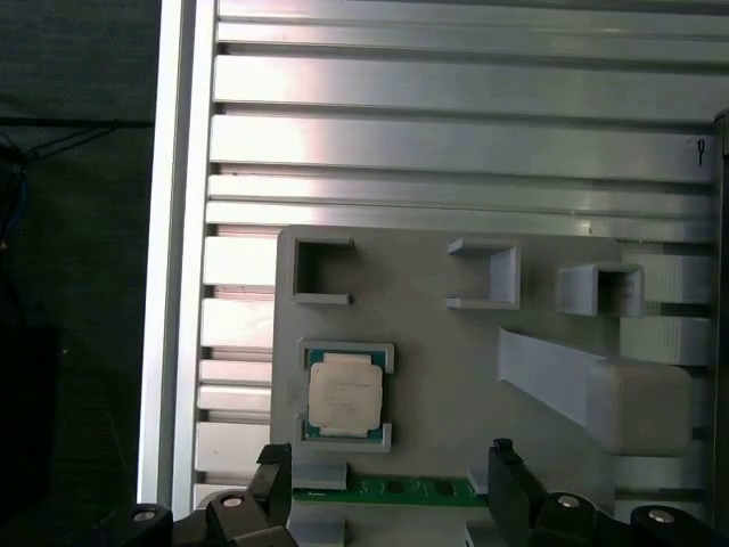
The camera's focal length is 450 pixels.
How much distance lies between point (378, 196) and the thin green memory stick at (394, 490), point to point? (in centimeters) Roughly is fine. Reply in plain English.
Going straight from point (378, 196) to the thin green memory stick at (394, 490) covers 18 cm.
Could you work out the distance between the cpu at (345, 394) and point (516, 391)? (in centimeters) Roughly is fine. Reply in plain English.
As the crow flies, the cpu at (345, 394) to point (516, 391) is 11 cm.
Find the depth of the thin green memory stick at (394, 490). (in centimeters) Roughly is fine. Reply in plain English.
The estimated depth of the thin green memory stick at (394, 490) from the camera is 27 cm.
What distance is the cpu at (345, 394) from the camera at? (in centimeters) Roughly is fine. Reply in plain English.
The camera depth at the cpu at (345, 394) is 27 cm.
I'd like to know which is nearer the camera: point (99, 464) or point (502, 31). Reply in plain English.
Of point (99, 464) and point (502, 31), the shallower in depth is point (502, 31).
Out of point (189, 184) and point (621, 368), which is closer in? Reply in plain English.
Of point (189, 184) and point (621, 368), the shallower in depth is point (621, 368).
Looking at this photo, what's the depth of point (516, 391)? (in centimeters) Roughly is fine. Reply in plain English.
The camera depth at point (516, 391) is 28 cm.
Work out how far point (234, 258) is from the camera's viewpoint. (in centimeters) Roughly is fine. Reply in plain English.
Seen from the camera, point (234, 258) lies at a depth of 29 cm.
